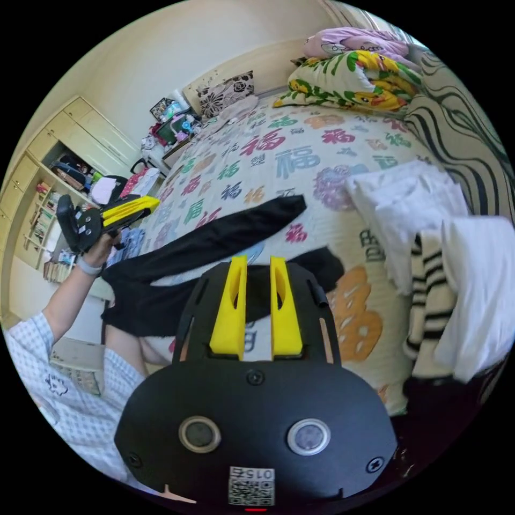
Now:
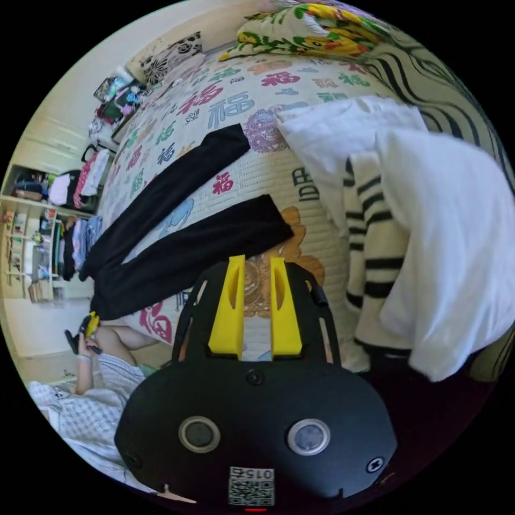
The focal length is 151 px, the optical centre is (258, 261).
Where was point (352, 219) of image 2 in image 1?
[417, 282]
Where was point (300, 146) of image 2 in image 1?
[385, 220]
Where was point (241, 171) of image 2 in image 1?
[314, 225]
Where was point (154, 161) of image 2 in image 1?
[217, 195]
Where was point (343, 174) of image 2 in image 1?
[412, 245]
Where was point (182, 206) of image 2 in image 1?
[251, 248]
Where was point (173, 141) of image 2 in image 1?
[239, 180]
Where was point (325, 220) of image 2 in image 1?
[386, 279]
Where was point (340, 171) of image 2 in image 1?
[410, 243]
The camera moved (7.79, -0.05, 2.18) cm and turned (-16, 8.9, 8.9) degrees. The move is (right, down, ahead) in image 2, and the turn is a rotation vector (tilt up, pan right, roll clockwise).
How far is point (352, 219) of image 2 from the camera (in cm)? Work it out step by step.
Same point in image 1: (417, 282)
Lens distortion: too large to triangulate
Depth ≈ 11.6 cm
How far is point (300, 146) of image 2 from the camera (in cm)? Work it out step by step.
Same point in image 1: (385, 220)
Lens distortion: too large to triangulate
Depth ≈ 11.8 cm
